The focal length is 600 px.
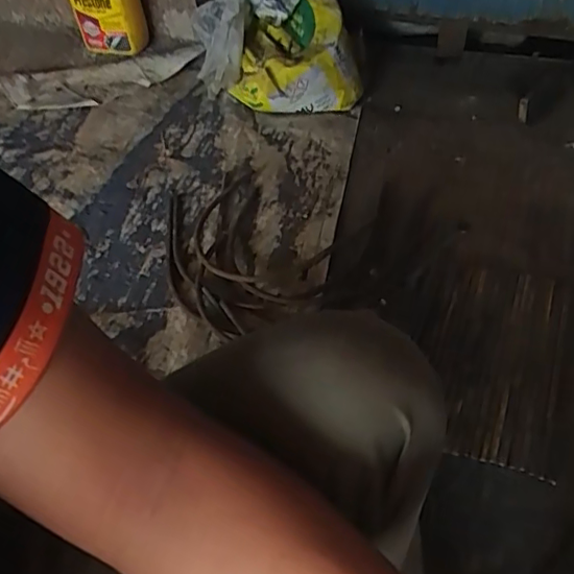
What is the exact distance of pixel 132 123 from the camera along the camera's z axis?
58.95 inches

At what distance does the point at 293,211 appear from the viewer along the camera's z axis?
1.179 meters

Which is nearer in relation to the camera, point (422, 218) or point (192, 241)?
point (422, 218)

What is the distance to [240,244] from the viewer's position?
115.1 centimetres

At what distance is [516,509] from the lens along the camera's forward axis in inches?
28.59

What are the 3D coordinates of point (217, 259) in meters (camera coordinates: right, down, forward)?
(-0.130, -0.052, 1.126)

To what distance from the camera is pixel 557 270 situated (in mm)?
999

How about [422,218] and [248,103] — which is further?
[248,103]

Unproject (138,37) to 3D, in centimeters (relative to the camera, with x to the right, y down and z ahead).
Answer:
(-44.7, -75.2, 178.6)

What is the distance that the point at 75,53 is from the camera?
5.980 feet

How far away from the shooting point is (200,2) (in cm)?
167.0

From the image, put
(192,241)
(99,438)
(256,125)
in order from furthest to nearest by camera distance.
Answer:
(256,125) > (192,241) > (99,438)

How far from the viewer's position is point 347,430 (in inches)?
12.46

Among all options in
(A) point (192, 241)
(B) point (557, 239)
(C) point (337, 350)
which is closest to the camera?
(C) point (337, 350)

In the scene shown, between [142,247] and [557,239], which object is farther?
[142,247]

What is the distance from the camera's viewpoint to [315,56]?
1440mm

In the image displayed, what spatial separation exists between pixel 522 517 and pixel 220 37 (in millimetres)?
1364

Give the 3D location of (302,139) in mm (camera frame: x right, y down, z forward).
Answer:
(35, -342, 1375)

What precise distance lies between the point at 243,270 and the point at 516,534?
59.9 centimetres

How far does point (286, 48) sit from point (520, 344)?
3.323ft

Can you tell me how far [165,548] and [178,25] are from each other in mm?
1779

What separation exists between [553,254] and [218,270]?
583 mm

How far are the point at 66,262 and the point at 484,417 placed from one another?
676 mm
